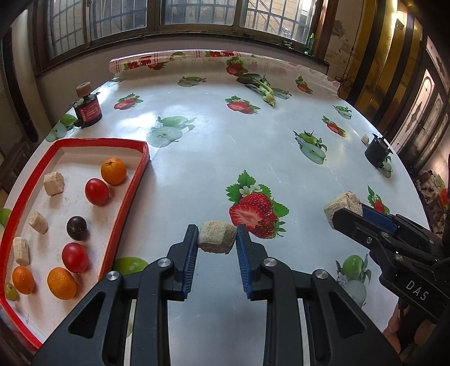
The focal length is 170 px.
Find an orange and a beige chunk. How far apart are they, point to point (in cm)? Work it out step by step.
Orange: pixel (113, 171), depth ≈ 18.2 cm
Beige chunk: pixel (216, 235), depth ≈ 10.9 cm
Gap in the image plane ≈ 13.3 cm
Depth gap = 18.2 − 10.9 = 7.3 cm
Total distance = √(gap in the image plane² + depth gap²) = √(13.3² + 7.3²) = 15.2 cm
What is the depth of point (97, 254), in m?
0.142
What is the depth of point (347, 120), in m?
0.426
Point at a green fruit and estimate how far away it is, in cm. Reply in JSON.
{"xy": [125, 265], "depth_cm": 14.4}
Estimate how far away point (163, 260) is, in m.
0.079
